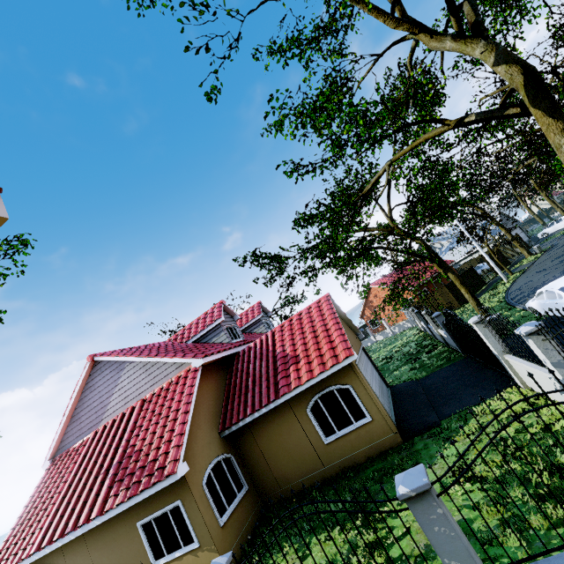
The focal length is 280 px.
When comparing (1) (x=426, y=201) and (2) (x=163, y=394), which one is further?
(1) (x=426, y=201)

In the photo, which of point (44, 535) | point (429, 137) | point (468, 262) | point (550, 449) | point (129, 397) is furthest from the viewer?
point (468, 262)

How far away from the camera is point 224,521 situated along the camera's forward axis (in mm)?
9141

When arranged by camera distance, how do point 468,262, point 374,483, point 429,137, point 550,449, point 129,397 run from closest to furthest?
point 550,449 < point 374,483 < point 429,137 < point 129,397 < point 468,262

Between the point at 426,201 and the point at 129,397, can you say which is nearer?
the point at 129,397

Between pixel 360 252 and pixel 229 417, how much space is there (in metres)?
12.8

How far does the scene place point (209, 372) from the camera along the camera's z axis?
13008mm

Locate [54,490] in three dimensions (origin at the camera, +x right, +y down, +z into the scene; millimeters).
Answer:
(-9858, 9019, 12203)

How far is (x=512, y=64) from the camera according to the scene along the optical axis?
627cm

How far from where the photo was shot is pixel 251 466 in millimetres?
11273

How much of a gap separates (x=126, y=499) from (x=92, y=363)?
7565mm

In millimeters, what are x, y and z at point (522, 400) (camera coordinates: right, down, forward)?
(2852, 1408, 3350)

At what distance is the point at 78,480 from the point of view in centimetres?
1153

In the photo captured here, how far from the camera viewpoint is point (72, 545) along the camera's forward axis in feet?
33.3

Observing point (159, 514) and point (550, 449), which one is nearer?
point (550, 449)

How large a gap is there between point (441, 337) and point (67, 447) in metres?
22.0

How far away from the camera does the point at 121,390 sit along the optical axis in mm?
13688

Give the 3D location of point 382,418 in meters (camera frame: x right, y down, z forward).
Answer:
(3.54, 4.78, 9.90)

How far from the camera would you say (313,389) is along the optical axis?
10.7 m

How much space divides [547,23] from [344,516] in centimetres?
1701

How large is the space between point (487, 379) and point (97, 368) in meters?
17.5

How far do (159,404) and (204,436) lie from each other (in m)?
2.56

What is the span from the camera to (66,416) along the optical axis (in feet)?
47.0
